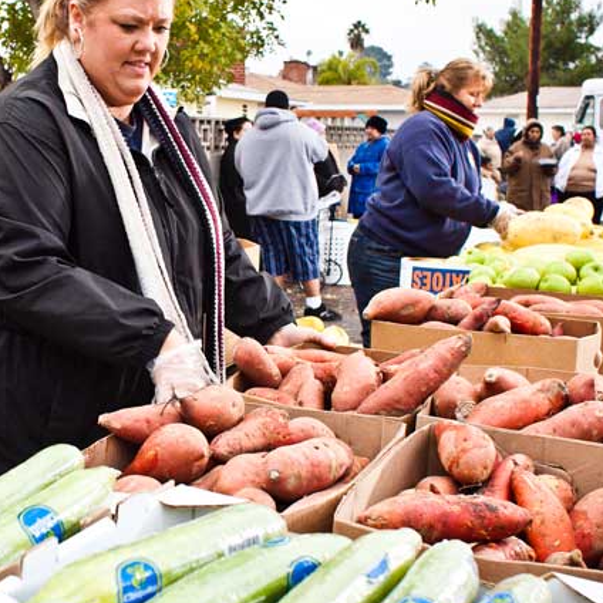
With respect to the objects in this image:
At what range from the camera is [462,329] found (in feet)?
9.92

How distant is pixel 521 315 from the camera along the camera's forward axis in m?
3.02

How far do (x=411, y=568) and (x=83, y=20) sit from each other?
68.4 inches

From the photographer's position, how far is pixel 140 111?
2520mm

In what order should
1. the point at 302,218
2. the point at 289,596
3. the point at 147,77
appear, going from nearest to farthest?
the point at 289,596 < the point at 147,77 < the point at 302,218

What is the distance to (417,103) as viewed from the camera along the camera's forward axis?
486cm

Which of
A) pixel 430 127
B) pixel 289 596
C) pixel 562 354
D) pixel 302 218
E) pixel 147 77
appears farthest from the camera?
pixel 302 218

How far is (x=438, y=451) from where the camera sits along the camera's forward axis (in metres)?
2.06

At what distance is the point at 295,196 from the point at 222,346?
6110 mm

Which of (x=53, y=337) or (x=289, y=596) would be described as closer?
(x=289, y=596)

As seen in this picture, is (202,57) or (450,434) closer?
(450,434)

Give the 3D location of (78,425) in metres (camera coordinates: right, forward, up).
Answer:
(-0.62, 2.33, -0.34)

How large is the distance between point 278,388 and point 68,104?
38.5 inches

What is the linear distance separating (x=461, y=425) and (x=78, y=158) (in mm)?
1195

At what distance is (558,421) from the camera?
2225 mm

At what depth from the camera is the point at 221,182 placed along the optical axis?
1017 cm

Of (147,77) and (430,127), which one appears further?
(430,127)

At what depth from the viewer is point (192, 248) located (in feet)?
8.37

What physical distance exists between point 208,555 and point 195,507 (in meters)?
0.19

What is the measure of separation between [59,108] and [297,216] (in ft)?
21.7

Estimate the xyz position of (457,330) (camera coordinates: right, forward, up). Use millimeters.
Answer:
(539, 2983, -101)

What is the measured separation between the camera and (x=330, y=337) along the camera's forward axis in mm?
2829

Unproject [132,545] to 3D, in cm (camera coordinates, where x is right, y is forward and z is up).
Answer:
(-24, 121, -35)
